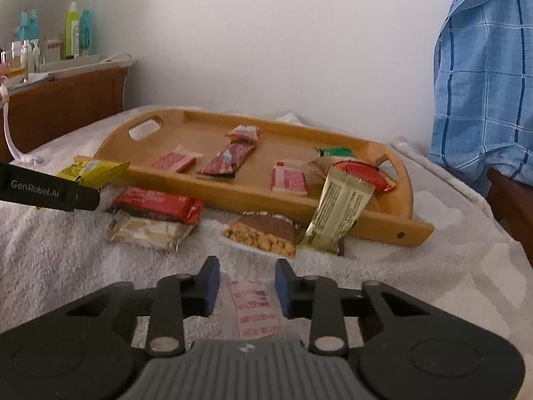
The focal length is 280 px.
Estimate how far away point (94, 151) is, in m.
0.363
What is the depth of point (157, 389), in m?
0.041
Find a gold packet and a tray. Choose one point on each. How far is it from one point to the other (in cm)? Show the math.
Gold packet: pixel (345, 197), depth: about 21.8 cm
Tray: pixel (387, 221), depth: about 22.1 cm
Difference across the image: about 4.6 cm
Depth difference = 22.1 - 21.8 = 0.3 cm
Total distance = sqrt(difference across the image^2 + depth difference^2) = sqrt(4.6^2 + 0.3^2) = 4.6 cm
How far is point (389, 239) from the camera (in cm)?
23.0
